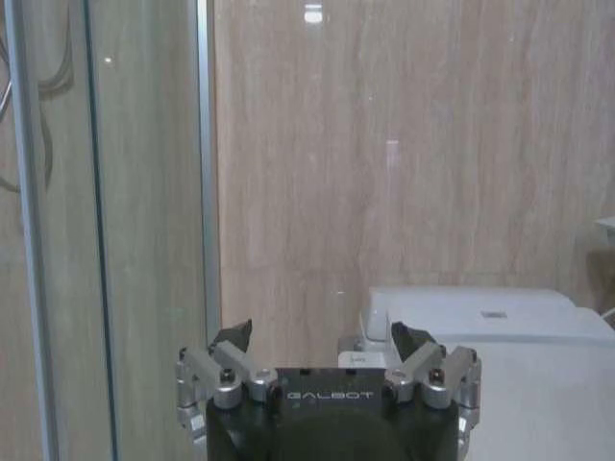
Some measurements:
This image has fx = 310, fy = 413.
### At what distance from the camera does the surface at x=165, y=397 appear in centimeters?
65.4

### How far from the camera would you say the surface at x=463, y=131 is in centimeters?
74.1

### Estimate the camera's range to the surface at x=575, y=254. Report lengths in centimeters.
72.5

